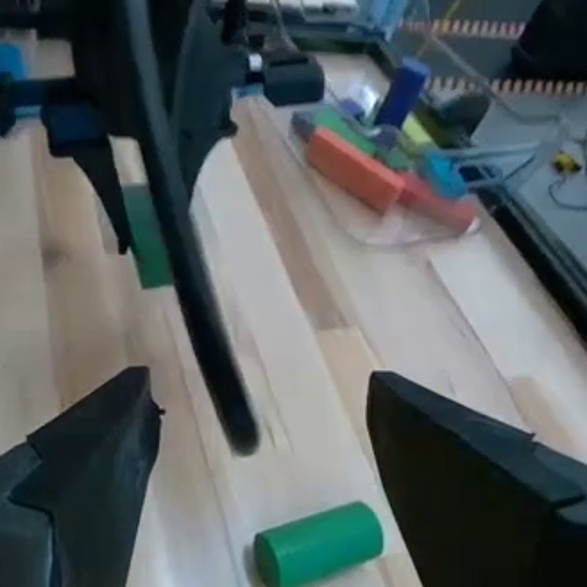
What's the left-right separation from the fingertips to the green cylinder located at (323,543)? 4.4 cm to the right.
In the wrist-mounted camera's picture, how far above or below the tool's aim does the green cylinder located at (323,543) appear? 16.0 cm down.
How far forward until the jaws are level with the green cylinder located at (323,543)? 12.8 cm.
